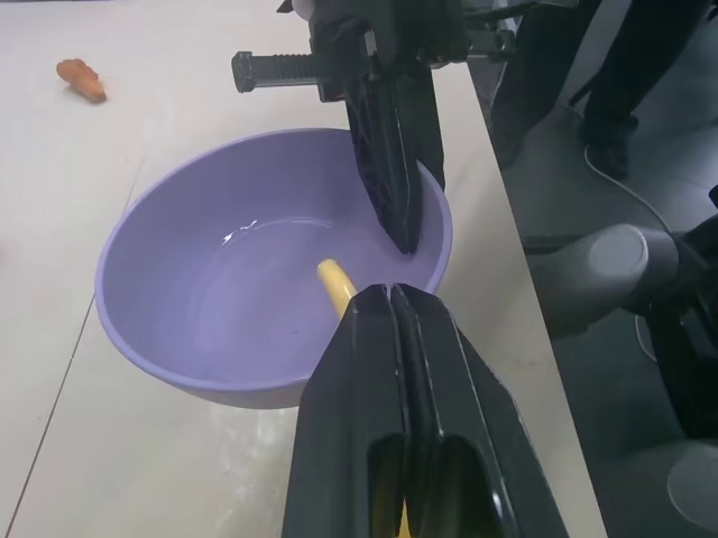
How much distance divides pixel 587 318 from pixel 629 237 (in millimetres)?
107

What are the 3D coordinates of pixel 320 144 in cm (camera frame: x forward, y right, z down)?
(19.8, -1.7, -5.7)

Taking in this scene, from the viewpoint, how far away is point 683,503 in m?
0.339

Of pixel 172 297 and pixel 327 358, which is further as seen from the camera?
pixel 172 297

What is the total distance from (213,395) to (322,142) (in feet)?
0.405

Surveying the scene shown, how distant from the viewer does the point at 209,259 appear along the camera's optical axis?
20.3 centimetres

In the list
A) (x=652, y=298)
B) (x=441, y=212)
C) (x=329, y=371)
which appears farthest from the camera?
(x=652, y=298)

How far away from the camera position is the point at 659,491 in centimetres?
35.4

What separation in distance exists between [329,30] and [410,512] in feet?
0.578

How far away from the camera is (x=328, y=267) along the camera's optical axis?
0.149 m

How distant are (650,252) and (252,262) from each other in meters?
0.419

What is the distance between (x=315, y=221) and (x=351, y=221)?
0.019 m

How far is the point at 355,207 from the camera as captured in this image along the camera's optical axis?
0.205 meters

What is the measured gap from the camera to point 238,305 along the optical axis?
0.192 metres

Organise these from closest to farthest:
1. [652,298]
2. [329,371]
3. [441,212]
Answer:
1. [329,371]
2. [441,212]
3. [652,298]

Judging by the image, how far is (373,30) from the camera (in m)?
0.158

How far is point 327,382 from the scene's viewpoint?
6.5 centimetres

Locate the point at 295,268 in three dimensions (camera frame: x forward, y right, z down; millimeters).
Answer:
(199, -28, -1)

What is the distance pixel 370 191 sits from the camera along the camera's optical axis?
0.192 m

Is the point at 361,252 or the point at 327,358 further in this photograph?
the point at 361,252

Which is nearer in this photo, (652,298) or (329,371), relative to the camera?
(329,371)

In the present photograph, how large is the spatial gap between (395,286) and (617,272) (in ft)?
1.490

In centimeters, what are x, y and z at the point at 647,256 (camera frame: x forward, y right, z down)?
(44.3, 29.2, -1.5)
